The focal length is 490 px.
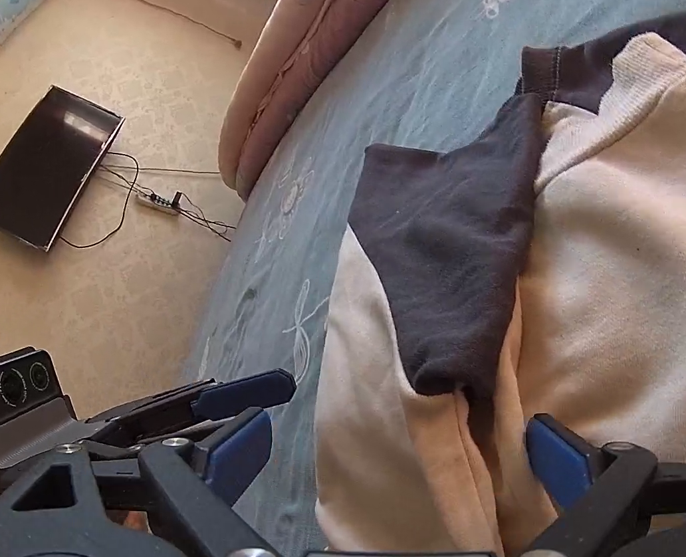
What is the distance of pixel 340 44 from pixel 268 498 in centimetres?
95.8

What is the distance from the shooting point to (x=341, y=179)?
603 mm

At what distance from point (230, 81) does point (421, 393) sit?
8.652ft

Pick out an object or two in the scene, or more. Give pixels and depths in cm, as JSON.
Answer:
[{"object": "power strip", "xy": [159, 201], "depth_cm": 205.3}, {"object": "sweatshirt", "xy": [648, 280], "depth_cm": 13.6}, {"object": "black flat panel", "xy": [43, 173], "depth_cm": 175.9}]

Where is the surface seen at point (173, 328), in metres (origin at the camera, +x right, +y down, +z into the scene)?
(-0.692, 0.195, 1.925)

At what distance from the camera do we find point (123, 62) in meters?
2.21

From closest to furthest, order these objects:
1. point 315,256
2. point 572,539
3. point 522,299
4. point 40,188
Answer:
1. point 572,539
2. point 522,299
3. point 315,256
4. point 40,188

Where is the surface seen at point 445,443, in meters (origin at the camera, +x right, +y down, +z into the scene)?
(0.032, 0.053, 0.151)

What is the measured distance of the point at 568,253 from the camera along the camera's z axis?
17.4 cm

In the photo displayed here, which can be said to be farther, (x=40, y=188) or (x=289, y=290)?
(x=40, y=188)

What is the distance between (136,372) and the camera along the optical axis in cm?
179.6

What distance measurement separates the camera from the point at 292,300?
0.57m

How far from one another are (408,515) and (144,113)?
7.893 feet

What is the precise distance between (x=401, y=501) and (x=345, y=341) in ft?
0.28

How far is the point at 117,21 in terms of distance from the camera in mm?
2270

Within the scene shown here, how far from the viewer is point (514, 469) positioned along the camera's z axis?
0.470ft

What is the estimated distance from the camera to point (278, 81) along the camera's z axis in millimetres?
1256

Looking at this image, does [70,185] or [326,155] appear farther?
[70,185]
